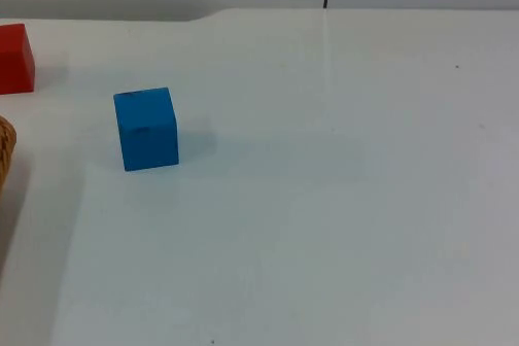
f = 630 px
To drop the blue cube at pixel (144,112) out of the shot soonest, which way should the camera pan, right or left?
right

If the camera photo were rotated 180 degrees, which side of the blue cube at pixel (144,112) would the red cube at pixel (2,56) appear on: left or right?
right

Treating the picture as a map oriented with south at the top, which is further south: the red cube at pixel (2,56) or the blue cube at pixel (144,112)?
the red cube

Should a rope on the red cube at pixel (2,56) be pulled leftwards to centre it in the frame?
no

